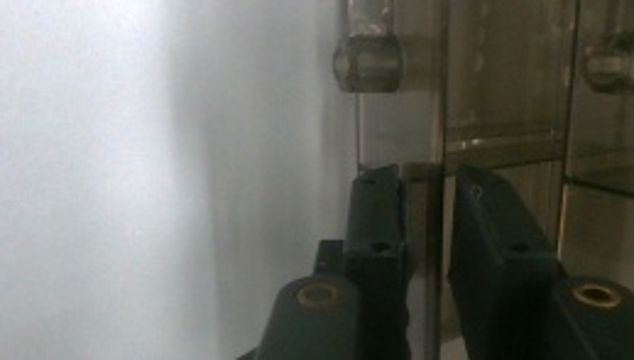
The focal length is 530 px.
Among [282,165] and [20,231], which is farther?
[282,165]

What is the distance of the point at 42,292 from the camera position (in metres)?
0.136

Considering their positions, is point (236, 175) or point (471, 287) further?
point (236, 175)

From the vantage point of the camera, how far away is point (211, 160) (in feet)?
0.483

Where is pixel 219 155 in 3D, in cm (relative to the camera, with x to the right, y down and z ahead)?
(-2.6, -0.7, 14.8)

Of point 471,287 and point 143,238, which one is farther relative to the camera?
point 143,238

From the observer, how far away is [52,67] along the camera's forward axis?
0.419 feet

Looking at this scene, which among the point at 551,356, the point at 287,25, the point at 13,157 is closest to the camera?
the point at 551,356

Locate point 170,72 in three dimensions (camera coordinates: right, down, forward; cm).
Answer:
(-3.6, -2.7, 13.8)

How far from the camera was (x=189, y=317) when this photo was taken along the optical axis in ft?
0.504

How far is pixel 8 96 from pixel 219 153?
0.160 feet

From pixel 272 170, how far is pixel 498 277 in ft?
0.302

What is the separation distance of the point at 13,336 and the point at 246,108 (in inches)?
3.13

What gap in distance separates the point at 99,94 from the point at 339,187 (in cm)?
7.1

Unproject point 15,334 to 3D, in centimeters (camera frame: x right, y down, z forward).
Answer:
(-7.2, 3.7, 13.6)

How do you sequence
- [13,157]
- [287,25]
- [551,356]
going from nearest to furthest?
[551,356] < [13,157] < [287,25]

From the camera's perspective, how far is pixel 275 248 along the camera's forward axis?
0.526 feet

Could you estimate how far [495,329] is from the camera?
7.4 centimetres

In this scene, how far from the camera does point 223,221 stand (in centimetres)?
15.2

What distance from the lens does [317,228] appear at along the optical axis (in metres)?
0.165

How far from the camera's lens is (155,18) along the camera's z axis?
0.441 ft

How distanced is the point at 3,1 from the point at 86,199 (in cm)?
4.7
